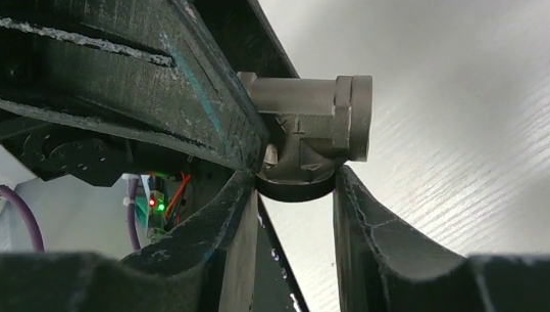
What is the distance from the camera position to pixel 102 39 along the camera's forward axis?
0.118 metres

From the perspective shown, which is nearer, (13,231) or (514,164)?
(514,164)

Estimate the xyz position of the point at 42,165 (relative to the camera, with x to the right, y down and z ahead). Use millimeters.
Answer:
(-150, 5, 294)

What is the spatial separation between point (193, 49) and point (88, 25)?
3.2 centimetres

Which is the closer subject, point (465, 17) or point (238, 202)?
point (238, 202)

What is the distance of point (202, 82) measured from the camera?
0.385 feet

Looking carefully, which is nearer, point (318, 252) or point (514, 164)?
point (514, 164)

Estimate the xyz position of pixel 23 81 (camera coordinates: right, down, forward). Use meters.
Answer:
(-0.072, -0.022, 0.130)

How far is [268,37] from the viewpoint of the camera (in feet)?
0.483

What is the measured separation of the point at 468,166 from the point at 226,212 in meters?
0.172

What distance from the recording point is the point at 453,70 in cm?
24.0

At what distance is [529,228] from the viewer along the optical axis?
0.682ft

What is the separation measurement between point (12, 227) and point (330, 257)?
57.7cm

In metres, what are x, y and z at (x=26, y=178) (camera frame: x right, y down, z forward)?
(-0.165, 0.014, 0.304)

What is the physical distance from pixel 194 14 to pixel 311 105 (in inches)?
1.55

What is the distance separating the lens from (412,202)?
0.823 feet

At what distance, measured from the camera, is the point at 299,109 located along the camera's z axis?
0.122 m

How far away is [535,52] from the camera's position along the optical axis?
21.1 cm

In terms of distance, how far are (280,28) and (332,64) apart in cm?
6.5

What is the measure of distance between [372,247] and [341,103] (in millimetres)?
50

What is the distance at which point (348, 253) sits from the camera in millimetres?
93

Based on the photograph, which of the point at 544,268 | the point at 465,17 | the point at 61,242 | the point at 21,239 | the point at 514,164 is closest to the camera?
the point at 544,268

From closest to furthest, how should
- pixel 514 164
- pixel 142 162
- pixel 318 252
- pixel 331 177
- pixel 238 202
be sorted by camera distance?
pixel 238 202 < pixel 331 177 < pixel 514 164 < pixel 318 252 < pixel 142 162
